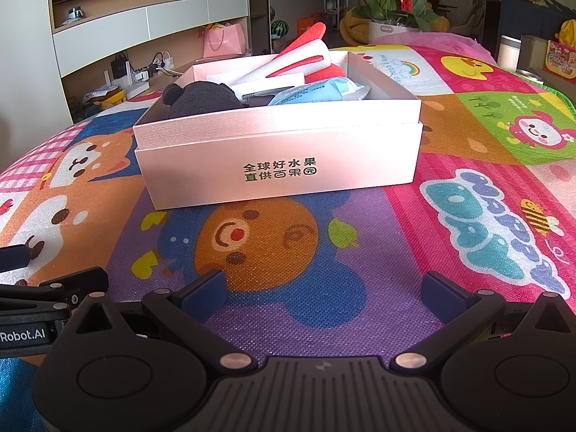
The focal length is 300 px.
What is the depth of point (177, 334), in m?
0.061
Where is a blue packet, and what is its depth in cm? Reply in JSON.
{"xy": [315, 92], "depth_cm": 19.7}
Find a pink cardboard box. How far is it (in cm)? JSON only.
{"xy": [279, 158], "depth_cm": 18.7}
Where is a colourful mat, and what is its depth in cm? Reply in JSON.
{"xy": [479, 158], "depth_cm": 28.1}
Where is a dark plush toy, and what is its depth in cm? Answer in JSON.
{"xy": [202, 98], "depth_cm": 20.5}
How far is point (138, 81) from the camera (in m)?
1.405
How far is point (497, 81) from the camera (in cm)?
44.2
